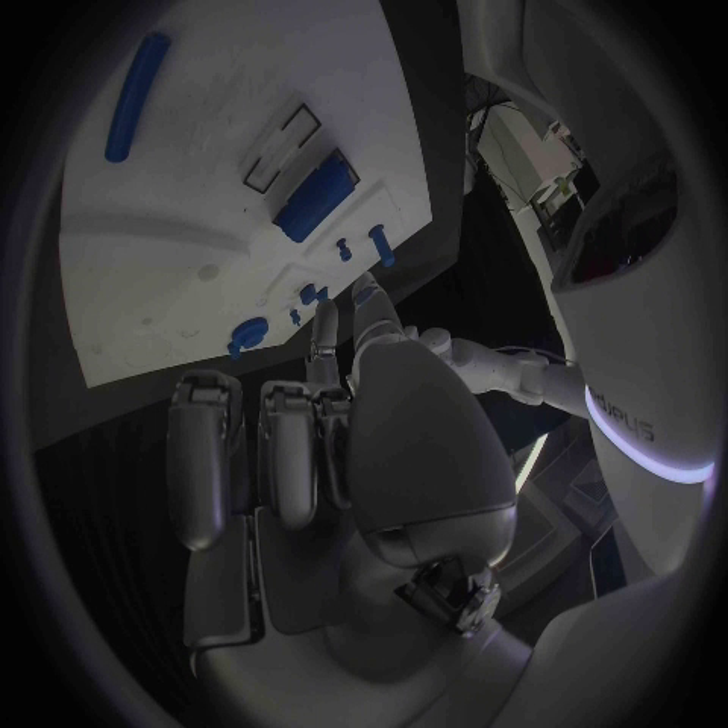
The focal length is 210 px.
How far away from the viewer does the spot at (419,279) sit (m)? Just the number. 0.603
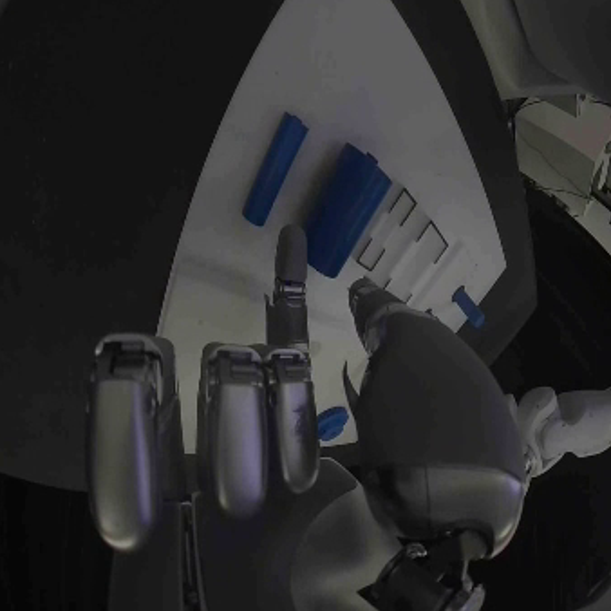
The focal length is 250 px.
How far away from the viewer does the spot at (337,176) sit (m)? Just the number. 0.125
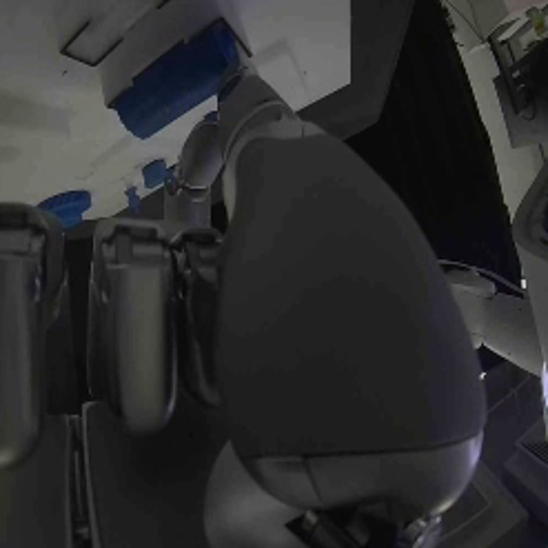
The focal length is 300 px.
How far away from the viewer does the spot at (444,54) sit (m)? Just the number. 1.082
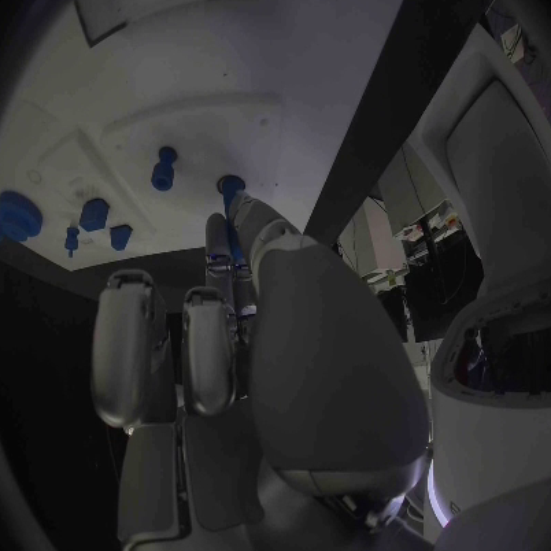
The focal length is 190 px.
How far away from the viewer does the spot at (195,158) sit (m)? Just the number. 0.105
